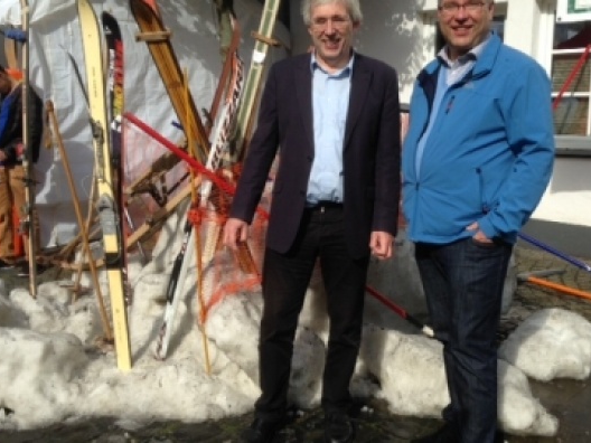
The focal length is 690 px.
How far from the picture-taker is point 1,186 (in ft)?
21.1

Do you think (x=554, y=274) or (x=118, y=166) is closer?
(x=118, y=166)

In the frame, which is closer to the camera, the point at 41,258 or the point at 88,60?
the point at 88,60

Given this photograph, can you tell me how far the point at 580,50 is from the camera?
23.4 ft

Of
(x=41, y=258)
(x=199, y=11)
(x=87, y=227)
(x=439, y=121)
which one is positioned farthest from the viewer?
(x=199, y=11)

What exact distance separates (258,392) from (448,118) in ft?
5.93

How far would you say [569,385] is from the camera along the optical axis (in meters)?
3.77

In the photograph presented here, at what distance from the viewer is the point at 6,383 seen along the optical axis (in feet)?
11.1

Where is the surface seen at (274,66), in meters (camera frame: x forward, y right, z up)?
(2.92, -0.09, 0.66)

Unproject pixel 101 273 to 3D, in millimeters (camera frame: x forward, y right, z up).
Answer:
(5025, -1397, -375)

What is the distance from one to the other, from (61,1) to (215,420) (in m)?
5.26

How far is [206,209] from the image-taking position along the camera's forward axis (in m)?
3.75

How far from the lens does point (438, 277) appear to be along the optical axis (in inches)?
108

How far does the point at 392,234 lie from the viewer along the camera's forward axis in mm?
2895

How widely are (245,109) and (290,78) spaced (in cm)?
108

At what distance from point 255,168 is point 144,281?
4.96 feet

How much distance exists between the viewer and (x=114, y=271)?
3625 mm

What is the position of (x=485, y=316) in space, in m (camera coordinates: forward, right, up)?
(2.60, 0.72, -0.36)

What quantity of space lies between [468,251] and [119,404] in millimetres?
1931

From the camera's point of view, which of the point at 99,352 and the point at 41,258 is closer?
the point at 99,352

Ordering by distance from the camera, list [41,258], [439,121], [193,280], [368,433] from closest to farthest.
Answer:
[439,121], [368,433], [193,280], [41,258]

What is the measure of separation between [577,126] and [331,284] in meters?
5.34

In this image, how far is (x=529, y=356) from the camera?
3832 mm
